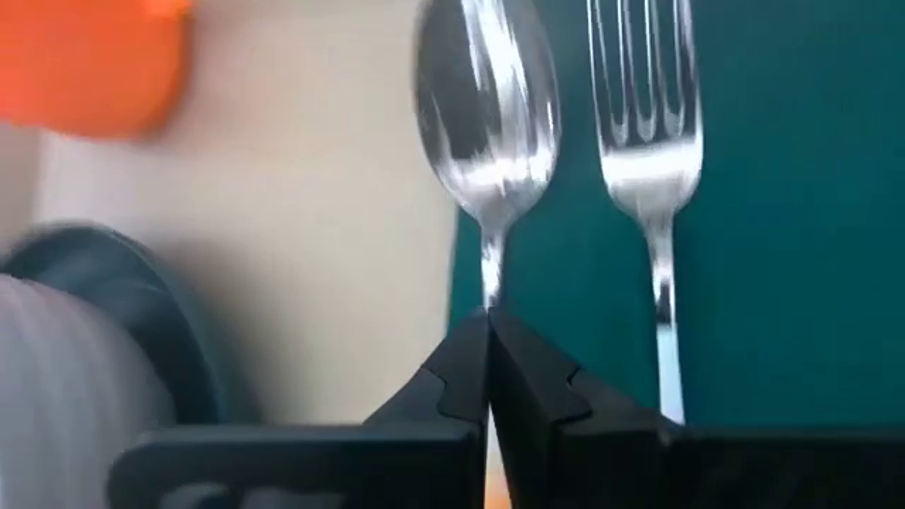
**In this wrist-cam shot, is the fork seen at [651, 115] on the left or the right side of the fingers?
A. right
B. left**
A

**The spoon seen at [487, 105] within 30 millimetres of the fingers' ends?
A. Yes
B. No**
B

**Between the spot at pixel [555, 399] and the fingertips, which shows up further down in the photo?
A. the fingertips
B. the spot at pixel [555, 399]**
B

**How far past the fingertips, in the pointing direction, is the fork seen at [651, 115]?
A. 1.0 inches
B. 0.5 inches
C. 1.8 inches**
A

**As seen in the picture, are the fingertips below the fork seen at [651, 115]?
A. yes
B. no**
A

